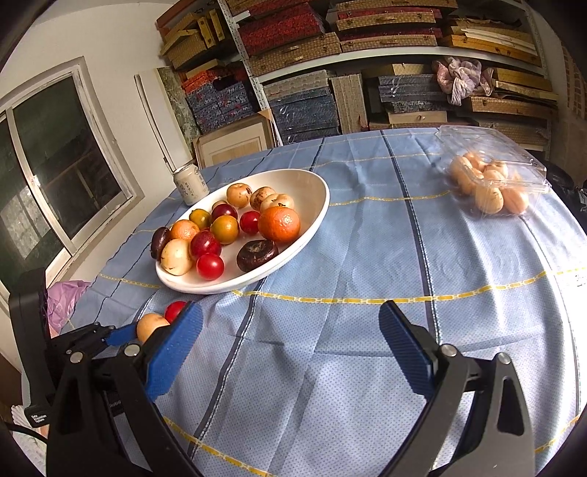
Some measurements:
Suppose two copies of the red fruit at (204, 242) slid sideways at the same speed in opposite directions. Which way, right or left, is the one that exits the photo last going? Right
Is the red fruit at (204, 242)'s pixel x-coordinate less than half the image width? Yes
